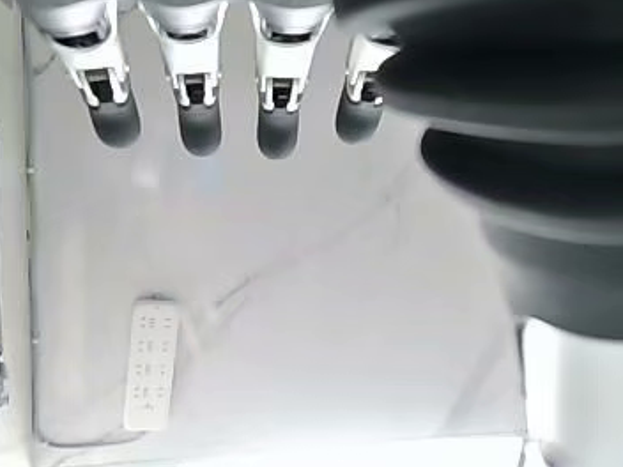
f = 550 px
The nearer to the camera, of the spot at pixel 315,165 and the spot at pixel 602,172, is the spot at pixel 602,172.
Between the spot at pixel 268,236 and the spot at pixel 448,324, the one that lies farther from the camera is the spot at pixel 448,324.
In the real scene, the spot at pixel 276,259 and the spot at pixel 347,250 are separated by 5 in, point to point.
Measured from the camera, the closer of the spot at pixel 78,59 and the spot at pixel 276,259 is the spot at pixel 78,59.
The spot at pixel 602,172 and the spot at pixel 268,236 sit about 32 in from each other.
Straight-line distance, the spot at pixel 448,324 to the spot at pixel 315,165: 15 in.
